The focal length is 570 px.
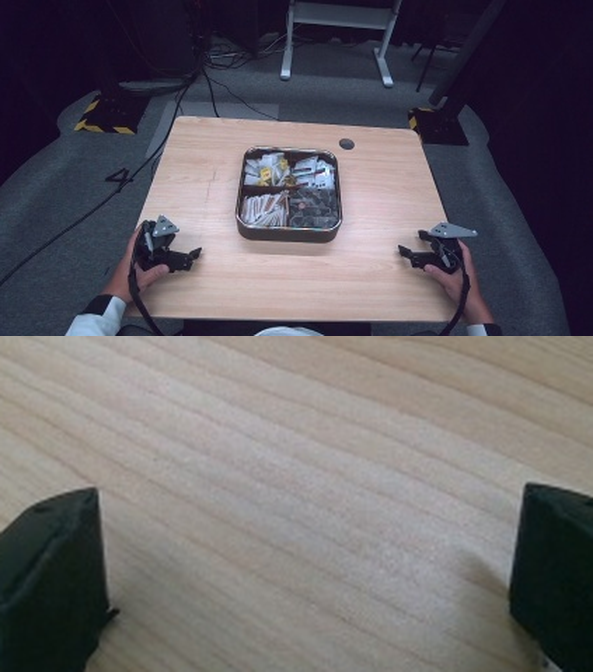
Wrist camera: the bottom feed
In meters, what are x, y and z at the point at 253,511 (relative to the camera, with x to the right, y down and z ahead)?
(-0.009, 0.002, 0.115)

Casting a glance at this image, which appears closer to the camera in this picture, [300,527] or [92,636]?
[92,636]

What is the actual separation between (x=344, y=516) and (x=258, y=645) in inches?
1.20

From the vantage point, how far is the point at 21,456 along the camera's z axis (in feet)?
0.384

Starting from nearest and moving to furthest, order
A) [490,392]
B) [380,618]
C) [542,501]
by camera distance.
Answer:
[542,501]
[380,618]
[490,392]

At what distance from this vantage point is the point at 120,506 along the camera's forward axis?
0.114 metres

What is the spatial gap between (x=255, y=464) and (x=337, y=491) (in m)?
0.018

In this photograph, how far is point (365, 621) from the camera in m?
0.107

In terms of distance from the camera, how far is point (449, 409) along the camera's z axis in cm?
12.8

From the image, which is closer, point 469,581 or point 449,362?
point 469,581

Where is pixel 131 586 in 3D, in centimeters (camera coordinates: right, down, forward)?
(-3.2, 1.6, 10.7)

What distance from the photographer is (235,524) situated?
0.371ft

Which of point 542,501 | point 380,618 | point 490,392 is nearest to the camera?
point 542,501

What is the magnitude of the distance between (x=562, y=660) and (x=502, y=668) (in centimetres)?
2.4

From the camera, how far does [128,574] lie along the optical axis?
0.353ft

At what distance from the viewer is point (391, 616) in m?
0.107

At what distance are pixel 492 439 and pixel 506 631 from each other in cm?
4.2

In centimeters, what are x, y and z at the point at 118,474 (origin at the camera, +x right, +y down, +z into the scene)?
(-3.7, -0.6, 11.6)

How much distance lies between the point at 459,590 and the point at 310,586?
0.028 metres

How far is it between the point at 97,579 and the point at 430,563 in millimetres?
63

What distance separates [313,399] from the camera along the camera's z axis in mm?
127

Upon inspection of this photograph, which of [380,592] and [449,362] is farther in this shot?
[449,362]

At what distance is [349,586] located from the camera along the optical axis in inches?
4.30
